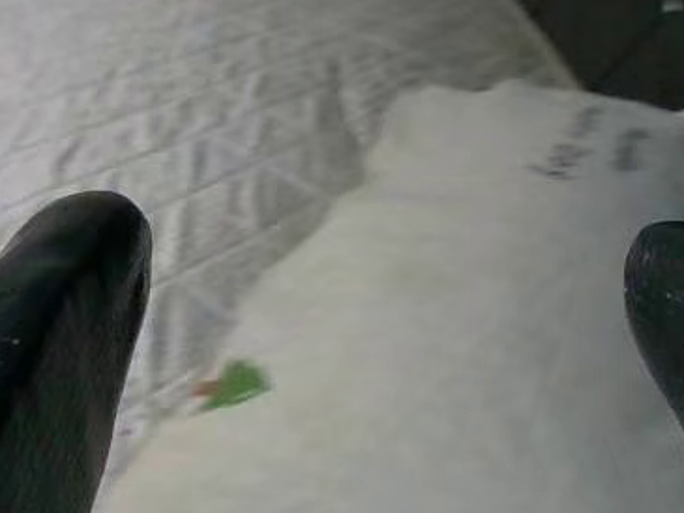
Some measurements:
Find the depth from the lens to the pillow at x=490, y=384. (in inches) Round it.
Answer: 16 in, roughly.
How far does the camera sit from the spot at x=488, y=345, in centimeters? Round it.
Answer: Its depth is about 42 cm.
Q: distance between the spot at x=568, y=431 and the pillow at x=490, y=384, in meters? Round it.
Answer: Close to 0.04 m.
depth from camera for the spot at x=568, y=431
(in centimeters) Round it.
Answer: It's about 39 cm away.
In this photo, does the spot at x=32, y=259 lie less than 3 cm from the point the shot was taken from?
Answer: No.
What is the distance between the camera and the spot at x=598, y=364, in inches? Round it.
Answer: Its depth is about 16 in.
